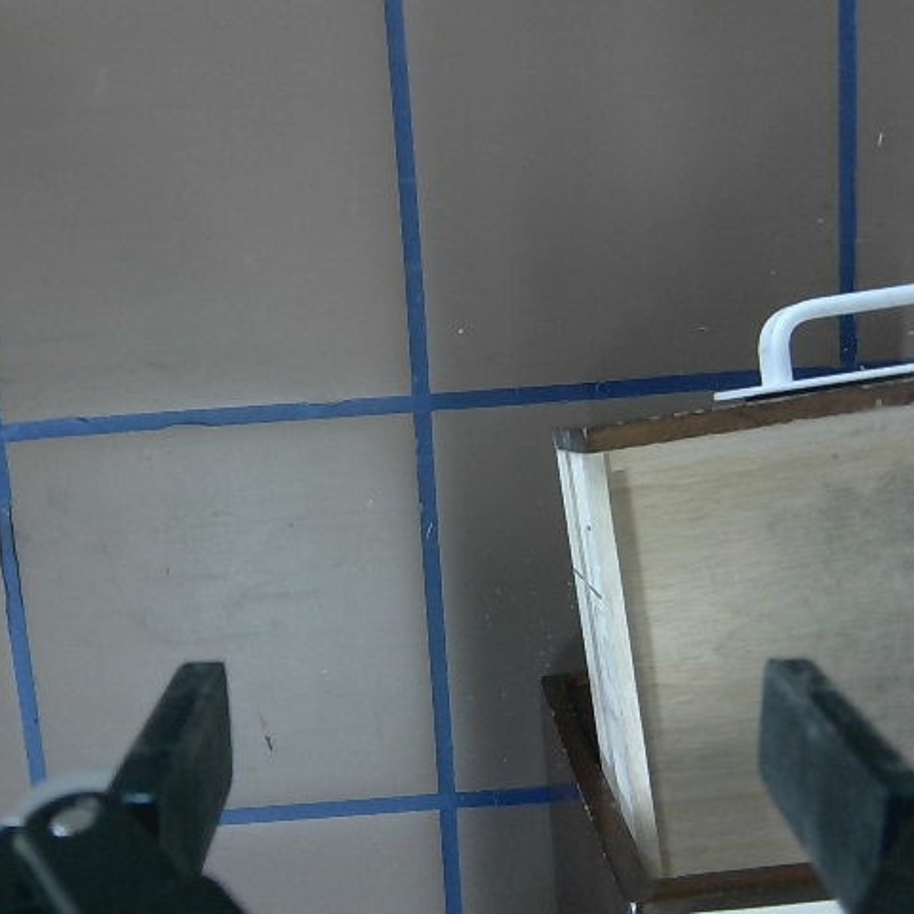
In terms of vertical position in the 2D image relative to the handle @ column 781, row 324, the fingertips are further down.
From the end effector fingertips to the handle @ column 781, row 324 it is 24.9 cm.
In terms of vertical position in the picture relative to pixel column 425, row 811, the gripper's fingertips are further up.
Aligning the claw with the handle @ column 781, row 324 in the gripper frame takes 12.3 cm right and 4.9 cm up.
